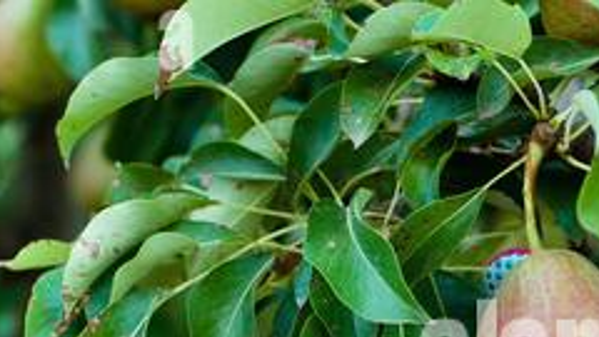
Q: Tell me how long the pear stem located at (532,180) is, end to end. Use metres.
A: 0.045 m
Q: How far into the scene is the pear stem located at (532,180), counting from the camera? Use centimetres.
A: 92.3 cm
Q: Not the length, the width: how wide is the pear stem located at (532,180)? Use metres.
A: 0.005 m
